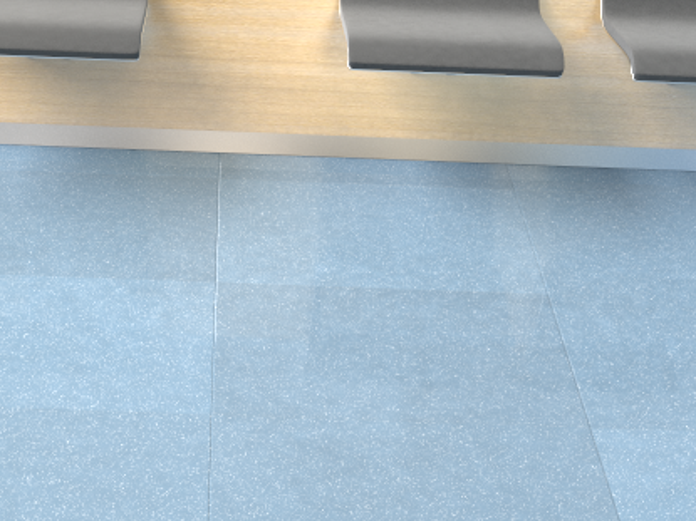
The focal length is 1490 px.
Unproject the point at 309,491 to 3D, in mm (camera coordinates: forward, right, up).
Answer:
(2673, -70, -419)

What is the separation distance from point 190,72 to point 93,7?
33 cm

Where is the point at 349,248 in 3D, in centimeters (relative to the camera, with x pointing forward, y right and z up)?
(344, 0, 3)

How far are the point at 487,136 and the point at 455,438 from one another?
122cm

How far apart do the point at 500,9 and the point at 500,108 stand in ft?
0.84

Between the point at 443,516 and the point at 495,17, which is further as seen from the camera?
the point at 495,17

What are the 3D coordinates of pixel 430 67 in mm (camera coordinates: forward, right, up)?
(3431, 184, 434)

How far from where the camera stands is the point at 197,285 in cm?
325

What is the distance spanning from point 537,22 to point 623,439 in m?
1.21

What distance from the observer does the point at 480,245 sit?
11.5ft

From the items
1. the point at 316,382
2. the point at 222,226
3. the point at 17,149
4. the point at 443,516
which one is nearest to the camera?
the point at 443,516

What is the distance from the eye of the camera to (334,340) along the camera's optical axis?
3.11 metres

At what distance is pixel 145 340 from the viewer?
10.0 feet

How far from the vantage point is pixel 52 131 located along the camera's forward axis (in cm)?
377

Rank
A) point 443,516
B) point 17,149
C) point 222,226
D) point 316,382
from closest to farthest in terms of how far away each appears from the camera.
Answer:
point 443,516 < point 316,382 < point 222,226 < point 17,149

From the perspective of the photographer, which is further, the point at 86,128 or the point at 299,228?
the point at 86,128

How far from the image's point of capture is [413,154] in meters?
3.86

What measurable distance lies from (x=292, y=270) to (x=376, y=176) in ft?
1.72

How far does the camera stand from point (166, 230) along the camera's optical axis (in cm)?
345

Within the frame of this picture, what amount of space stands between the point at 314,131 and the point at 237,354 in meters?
0.96

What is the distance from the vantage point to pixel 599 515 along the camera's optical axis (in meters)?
2.69

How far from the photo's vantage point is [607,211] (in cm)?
370
